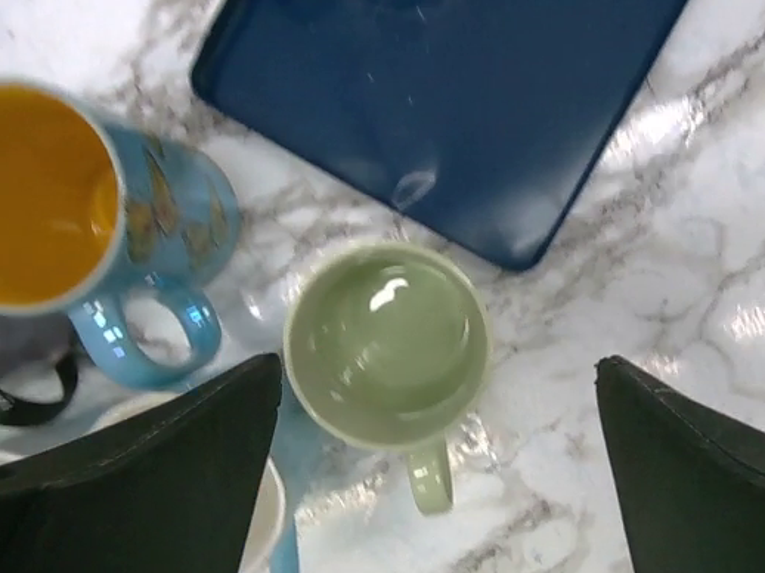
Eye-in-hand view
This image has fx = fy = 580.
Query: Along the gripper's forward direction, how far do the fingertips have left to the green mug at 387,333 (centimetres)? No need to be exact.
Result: 11 cm
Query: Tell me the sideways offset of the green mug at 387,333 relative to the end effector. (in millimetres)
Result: 34 mm to the left
